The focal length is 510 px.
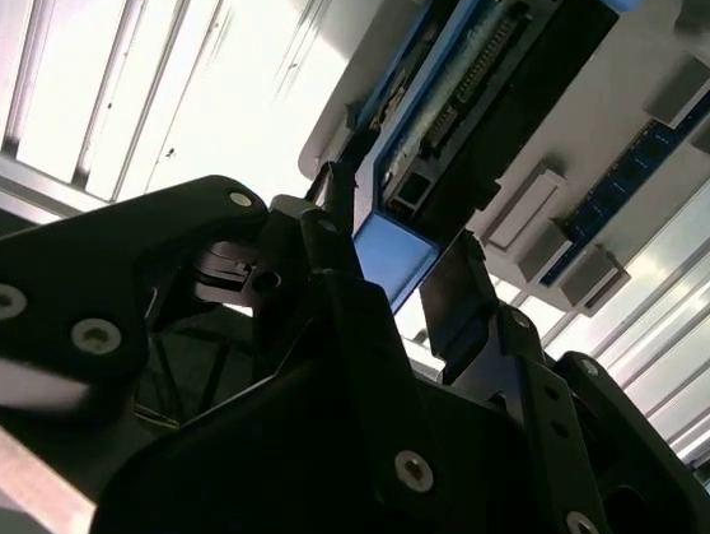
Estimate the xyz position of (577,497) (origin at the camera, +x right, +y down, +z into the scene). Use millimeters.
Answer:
(32, 33, 72)

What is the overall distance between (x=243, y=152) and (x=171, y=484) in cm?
24.9

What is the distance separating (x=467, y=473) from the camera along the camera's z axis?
7.6cm

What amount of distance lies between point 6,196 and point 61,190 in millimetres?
33

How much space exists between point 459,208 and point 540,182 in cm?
16.5

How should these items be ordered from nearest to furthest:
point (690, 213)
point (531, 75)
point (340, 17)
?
point (531, 75) → point (340, 17) → point (690, 213)

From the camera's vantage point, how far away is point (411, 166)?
128 millimetres

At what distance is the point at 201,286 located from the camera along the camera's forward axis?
0.335ft

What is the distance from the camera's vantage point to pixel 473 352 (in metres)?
0.119

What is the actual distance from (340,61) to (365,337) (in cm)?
21.3

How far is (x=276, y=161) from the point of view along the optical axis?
0.289 meters

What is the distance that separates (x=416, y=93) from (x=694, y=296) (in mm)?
297

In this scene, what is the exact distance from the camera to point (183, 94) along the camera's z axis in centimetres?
26.9

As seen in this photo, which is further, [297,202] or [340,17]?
[340,17]

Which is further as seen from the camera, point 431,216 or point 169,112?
point 169,112

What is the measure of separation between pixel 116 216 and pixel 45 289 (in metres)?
0.022

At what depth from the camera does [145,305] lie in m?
0.081

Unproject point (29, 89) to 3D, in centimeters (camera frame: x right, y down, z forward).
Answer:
(-17.4, -9.5, 26.8)

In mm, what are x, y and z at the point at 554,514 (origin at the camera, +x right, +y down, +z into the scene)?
(26, 33, 67)

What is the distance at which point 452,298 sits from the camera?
0.448 ft

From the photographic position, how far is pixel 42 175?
11.42 inches

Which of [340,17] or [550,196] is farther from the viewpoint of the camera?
[550,196]

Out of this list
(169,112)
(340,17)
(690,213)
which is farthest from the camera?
(690,213)
